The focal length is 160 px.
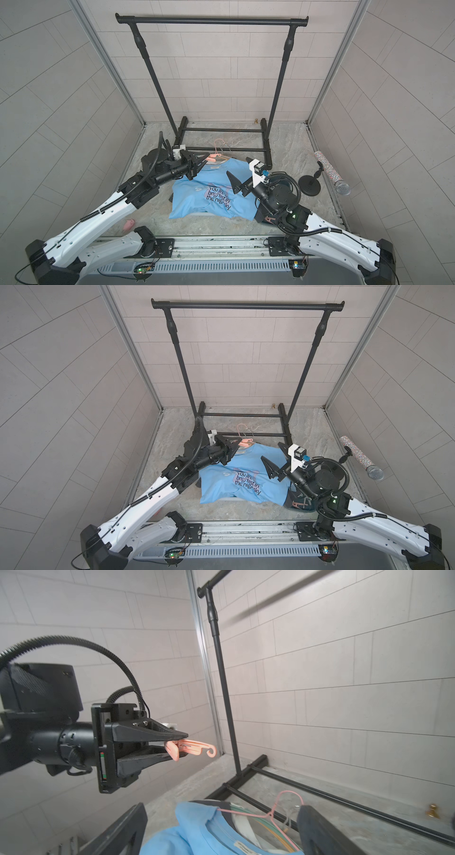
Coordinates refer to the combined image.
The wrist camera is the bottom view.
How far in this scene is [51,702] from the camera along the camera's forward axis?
0.20 metres

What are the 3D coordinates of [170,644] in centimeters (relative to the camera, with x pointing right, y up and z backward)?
(-23.9, 34.1, -76.2)

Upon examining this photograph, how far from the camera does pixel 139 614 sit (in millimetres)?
672

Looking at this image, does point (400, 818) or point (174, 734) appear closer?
point (174, 734)

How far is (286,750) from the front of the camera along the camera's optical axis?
68.3 centimetres

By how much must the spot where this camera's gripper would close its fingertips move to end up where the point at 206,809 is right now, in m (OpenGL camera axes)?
(-0.033, -0.136, -0.270)

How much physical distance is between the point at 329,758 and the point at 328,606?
45.8cm

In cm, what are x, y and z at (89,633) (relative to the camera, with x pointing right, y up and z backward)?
(-47.1, 29.6, -57.5)

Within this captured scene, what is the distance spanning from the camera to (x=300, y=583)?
1.603 ft

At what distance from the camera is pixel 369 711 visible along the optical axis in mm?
466

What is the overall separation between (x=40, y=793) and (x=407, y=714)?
1.11m

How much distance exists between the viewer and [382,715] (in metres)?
0.45

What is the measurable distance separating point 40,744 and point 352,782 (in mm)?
776

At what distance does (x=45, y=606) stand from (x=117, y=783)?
0.66 m

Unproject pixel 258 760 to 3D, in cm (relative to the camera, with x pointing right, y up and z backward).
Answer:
(17.0, -17.0, -72.3)

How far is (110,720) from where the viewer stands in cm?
20.0

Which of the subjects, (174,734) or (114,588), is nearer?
(174,734)

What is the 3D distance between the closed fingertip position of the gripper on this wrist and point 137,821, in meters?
0.05

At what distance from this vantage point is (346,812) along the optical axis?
1.513 ft

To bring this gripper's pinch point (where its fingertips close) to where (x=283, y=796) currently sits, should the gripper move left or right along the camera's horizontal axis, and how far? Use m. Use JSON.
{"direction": "right", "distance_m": 0.221}

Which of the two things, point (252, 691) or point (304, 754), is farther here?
point (252, 691)

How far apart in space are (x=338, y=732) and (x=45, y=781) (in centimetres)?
98.6

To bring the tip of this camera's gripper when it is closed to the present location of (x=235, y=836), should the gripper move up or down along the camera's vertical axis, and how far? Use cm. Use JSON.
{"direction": "down", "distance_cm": 16.0}

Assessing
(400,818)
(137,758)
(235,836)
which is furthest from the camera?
(400,818)

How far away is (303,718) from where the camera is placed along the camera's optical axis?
598 mm

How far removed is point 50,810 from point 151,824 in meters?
0.34

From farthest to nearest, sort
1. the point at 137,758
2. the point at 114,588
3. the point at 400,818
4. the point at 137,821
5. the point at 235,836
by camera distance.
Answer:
the point at 114,588
the point at 400,818
the point at 235,836
the point at 137,758
the point at 137,821
